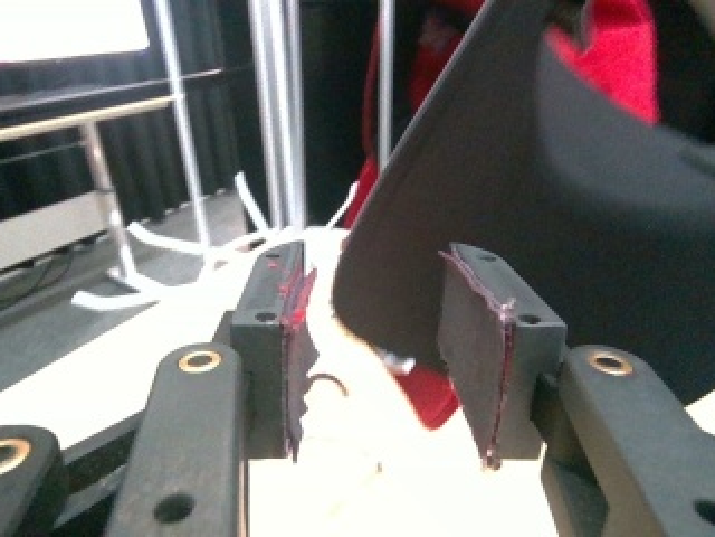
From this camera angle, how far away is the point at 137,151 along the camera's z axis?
2.300 m

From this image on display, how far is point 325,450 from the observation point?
1.330 feet

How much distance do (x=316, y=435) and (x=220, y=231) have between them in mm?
2070

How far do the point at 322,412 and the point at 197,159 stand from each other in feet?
7.915

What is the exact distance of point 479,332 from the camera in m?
0.088

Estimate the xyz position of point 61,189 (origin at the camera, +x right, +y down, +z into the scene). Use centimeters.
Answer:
(-126.1, -33.8, 198.9)

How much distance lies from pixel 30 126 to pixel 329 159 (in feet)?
3.060

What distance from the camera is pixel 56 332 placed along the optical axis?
1616 millimetres

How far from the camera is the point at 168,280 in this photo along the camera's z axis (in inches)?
75.42

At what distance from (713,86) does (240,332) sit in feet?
4.357

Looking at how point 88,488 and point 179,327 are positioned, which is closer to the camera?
point 88,488

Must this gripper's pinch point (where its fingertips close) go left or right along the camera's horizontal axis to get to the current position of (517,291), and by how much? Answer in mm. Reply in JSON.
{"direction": "right", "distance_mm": 24}

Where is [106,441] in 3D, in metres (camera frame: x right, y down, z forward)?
(-0.034, 0.023, 0.063)

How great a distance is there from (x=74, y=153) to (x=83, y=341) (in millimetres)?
888

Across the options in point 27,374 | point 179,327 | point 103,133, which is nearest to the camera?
point 179,327

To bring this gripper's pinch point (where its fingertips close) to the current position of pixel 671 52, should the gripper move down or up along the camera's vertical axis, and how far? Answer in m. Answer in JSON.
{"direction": "up", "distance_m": 0.476}

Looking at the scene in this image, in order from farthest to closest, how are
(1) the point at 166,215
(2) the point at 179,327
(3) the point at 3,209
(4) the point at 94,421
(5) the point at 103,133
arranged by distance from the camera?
(1) the point at 166,215, (5) the point at 103,133, (3) the point at 3,209, (2) the point at 179,327, (4) the point at 94,421

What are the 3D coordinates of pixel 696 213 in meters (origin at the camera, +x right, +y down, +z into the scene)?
(0.115, -0.019, 0.171)

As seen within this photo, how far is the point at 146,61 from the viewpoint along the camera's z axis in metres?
2.224

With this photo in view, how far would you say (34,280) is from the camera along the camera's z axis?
193.0 centimetres

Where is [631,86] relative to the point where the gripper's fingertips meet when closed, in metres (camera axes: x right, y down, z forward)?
(0.133, -0.099, 0.134)

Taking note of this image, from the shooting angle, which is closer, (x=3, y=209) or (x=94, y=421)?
(x=94, y=421)

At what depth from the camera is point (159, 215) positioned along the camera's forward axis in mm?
2493

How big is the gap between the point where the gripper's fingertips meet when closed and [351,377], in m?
0.387

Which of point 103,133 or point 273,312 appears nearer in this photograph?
point 273,312

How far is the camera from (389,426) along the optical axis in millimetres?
429

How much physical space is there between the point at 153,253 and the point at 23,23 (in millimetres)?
1022
